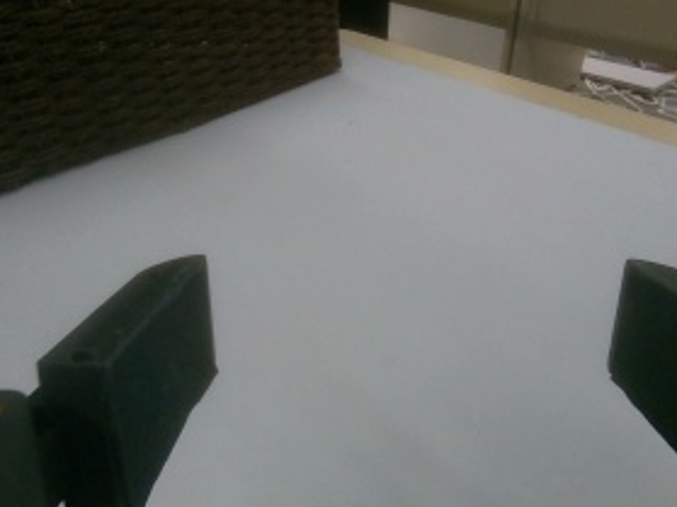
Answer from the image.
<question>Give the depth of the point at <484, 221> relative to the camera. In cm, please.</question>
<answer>32.0 cm.</answer>
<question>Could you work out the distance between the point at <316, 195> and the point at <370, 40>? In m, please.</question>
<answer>0.339 m.</answer>
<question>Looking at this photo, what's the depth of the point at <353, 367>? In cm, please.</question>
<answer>23.8 cm.</answer>
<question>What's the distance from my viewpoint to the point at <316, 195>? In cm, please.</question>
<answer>35.2 cm.</answer>
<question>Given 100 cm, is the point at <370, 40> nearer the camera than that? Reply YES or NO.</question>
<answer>YES.</answer>
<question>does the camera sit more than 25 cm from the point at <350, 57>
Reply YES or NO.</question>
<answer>YES.</answer>
